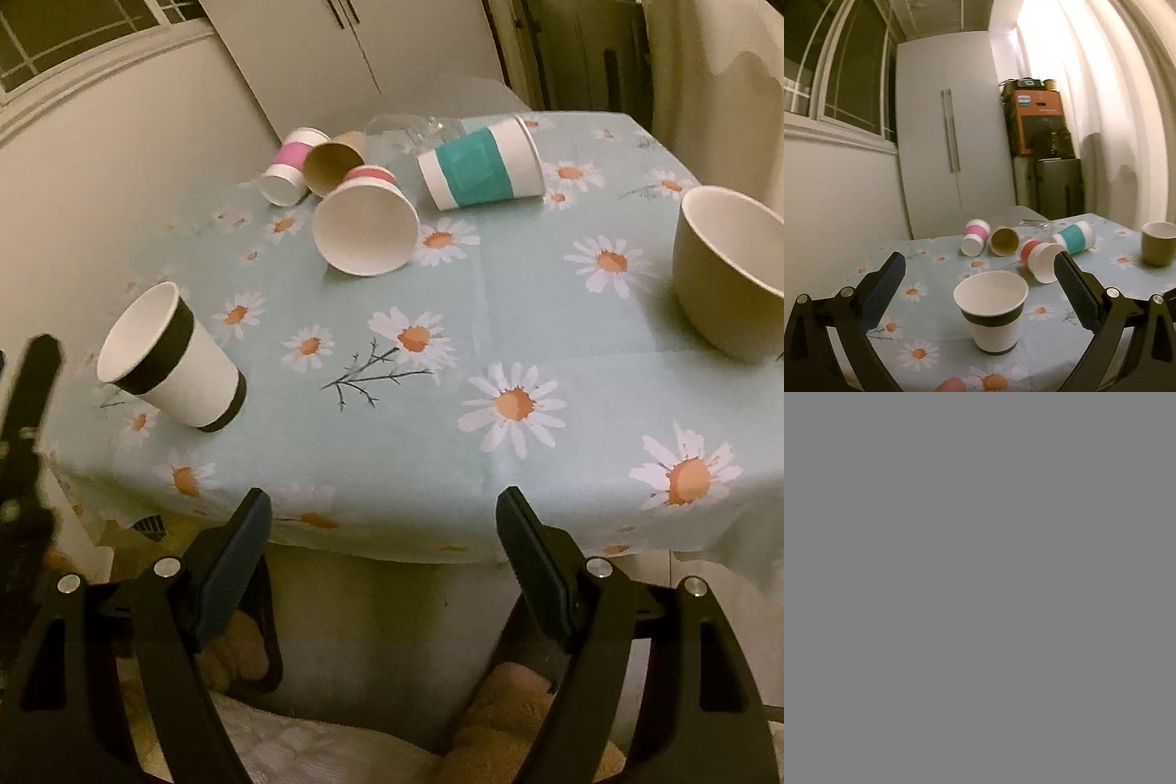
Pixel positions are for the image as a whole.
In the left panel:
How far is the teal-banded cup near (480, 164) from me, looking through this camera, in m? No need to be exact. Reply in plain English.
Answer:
Along the camera's viewing axis, the teal-banded cup near (480, 164) is 0.23 m out.
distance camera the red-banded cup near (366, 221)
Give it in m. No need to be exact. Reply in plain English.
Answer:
From where the picture was taken, the red-banded cup near (366, 221) is about 0.23 m away.
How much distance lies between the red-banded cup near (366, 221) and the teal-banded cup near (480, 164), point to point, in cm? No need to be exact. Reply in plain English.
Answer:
The straight-line distance between the red-banded cup near (366, 221) and the teal-banded cup near (480, 164) is 10 cm.
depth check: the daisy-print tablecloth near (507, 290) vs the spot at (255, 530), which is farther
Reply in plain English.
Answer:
When the daisy-print tablecloth near (507, 290) and the spot at (255, 530) are compared by camera distance, the farther is the daisy-print tablecloth near (507, 290).
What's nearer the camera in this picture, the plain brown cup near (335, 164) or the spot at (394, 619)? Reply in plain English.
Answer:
Of the two, the plain brown cup near (335, 164) and the spot at (394, 619), the one nearest the camera is the plain brown cup near (335, 164).
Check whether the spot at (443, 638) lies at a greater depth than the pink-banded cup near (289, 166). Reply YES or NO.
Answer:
YES.
